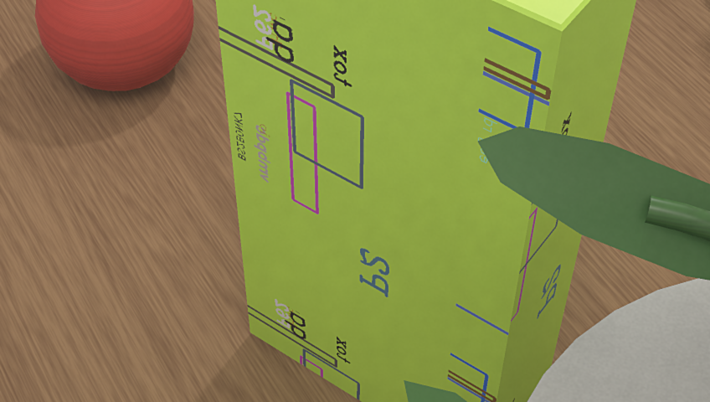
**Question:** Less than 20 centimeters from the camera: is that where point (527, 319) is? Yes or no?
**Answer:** no

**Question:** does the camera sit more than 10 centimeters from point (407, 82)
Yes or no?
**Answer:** yes

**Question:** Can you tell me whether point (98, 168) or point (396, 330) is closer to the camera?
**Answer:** point (396, 330)

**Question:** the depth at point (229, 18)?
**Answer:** about 29.6 centimeters

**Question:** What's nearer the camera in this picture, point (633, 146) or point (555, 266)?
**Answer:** point (555, 266)

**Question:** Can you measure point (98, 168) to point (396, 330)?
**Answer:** about 15.9 centimeters

